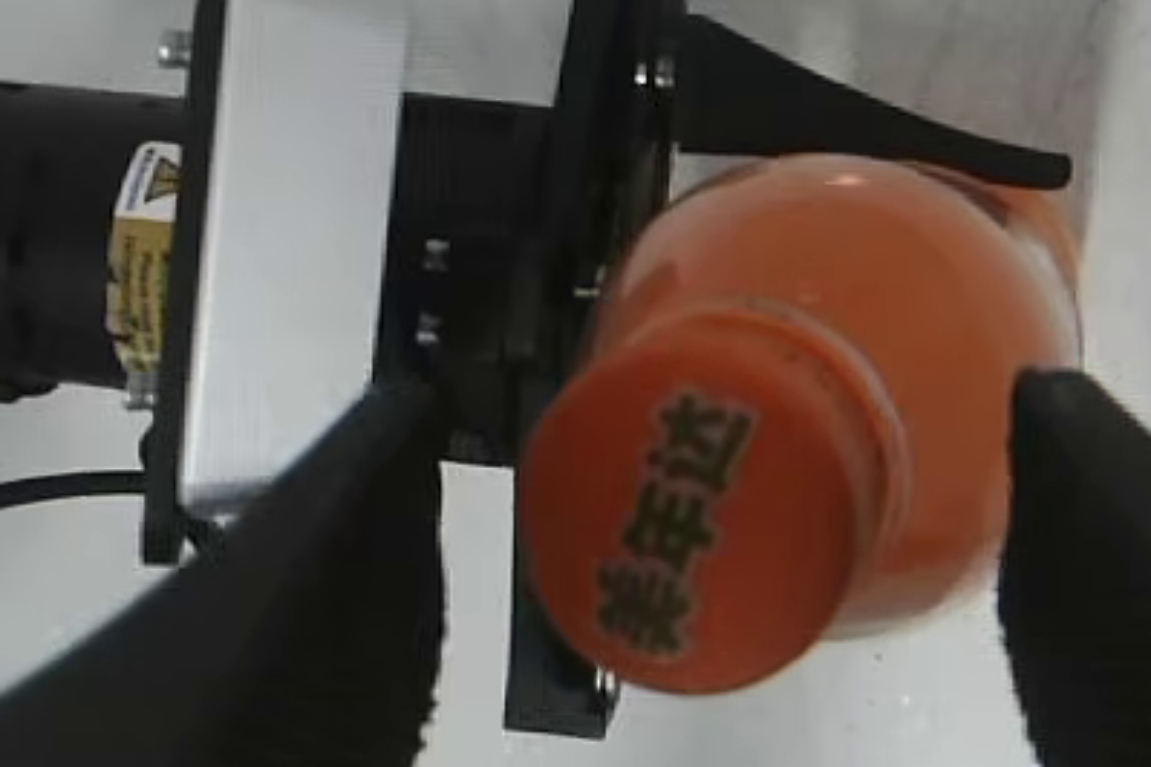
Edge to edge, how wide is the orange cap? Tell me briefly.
Probably around 1.3 in.
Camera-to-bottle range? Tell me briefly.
It's 4.5 in away.
